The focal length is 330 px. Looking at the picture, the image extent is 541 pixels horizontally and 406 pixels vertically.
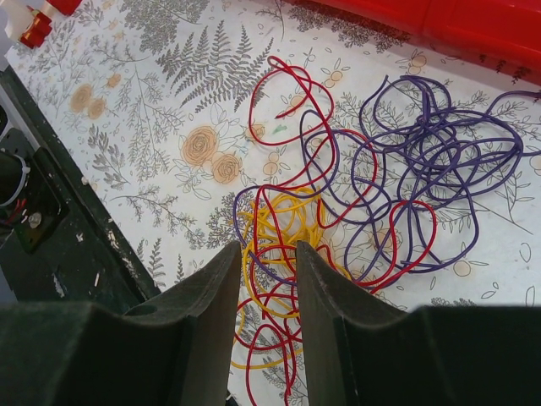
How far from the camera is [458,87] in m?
0.223

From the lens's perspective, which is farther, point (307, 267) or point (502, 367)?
point (307, 267)

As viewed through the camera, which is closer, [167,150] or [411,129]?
[411,129]

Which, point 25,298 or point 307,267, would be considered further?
point 25,298

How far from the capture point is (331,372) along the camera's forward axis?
0.063 metres

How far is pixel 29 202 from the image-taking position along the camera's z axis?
0.390 m

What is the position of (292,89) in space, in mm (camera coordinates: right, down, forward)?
(18, -99, 280)

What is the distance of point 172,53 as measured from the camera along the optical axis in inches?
14.12

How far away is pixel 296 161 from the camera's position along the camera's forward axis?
0.260 metres

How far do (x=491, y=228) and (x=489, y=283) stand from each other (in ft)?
0.105

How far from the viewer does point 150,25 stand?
15.31 inches

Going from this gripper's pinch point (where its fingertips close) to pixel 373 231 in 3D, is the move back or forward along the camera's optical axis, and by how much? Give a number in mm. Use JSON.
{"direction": "forward", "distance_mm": 73}

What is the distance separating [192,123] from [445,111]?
21.6cm

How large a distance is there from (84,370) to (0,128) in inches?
21.07

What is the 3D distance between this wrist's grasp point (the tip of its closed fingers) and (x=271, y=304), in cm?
10.3

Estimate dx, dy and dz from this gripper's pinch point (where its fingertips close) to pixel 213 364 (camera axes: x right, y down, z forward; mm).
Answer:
(-13, 19, -69)

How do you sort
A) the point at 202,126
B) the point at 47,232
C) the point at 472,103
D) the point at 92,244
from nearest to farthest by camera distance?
the point at 472,103 → the point at 202,126 → the point at 92,244 → the point at 47,232

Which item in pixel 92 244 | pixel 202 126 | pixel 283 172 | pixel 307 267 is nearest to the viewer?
pixel 307 267

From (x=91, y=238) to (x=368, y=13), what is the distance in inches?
12.88

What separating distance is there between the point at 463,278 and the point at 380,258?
0.158 feet

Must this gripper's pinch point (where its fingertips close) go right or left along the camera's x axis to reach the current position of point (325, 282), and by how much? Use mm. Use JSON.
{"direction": "right", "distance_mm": 17}

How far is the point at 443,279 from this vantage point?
7.78 inches

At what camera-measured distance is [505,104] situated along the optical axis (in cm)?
20.9

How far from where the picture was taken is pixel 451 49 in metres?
0.232

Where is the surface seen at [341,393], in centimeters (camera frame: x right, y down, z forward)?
(1.4, 3.6, 6.4)

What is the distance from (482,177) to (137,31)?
400 mm

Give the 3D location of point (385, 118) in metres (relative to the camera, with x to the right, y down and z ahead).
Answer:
(0.083, -0.064, 0.239)
